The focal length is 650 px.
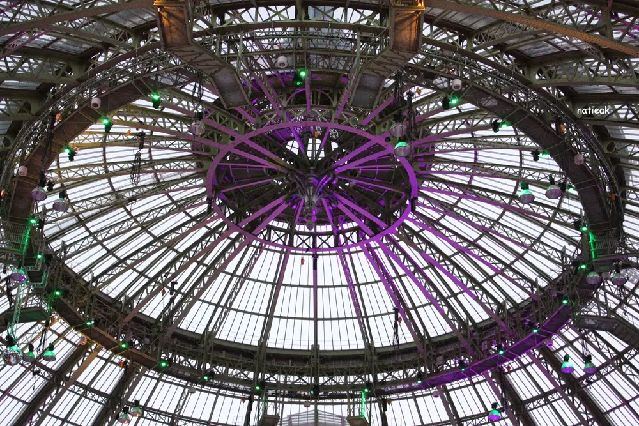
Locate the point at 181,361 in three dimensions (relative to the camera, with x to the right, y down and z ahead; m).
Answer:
(-8.74, 9.45, 41.44)

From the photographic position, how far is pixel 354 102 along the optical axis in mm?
25375

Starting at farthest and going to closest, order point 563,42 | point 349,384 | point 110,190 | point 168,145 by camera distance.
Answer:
point 349,384
point 110,190
point 168,145
point 563,42

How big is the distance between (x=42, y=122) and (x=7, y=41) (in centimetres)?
372

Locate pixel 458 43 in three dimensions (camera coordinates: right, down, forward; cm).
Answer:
(537, -656, 2520)

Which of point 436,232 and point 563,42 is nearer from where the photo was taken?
point 563,42

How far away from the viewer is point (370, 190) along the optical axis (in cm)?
3444

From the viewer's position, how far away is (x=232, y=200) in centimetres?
3481

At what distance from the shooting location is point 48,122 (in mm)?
26797

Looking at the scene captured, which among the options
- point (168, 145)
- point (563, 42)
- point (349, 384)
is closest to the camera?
point (563, 42)

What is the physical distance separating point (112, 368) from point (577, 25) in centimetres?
3558

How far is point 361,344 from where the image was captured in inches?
1762

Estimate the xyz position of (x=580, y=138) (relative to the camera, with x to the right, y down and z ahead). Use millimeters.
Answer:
(10930, -3130, 27328)

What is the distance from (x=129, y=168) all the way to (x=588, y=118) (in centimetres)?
2025

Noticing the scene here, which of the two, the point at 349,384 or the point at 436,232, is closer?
the point at 436,232

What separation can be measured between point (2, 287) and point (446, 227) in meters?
25.3

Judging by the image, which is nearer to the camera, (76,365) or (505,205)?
(505,205)

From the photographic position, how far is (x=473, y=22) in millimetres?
24609

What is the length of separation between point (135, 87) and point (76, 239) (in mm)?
15517

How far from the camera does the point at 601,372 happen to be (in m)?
39.6

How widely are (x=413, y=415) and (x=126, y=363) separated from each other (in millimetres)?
19718

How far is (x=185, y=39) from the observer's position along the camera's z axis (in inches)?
826

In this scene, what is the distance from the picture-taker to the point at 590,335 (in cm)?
4000
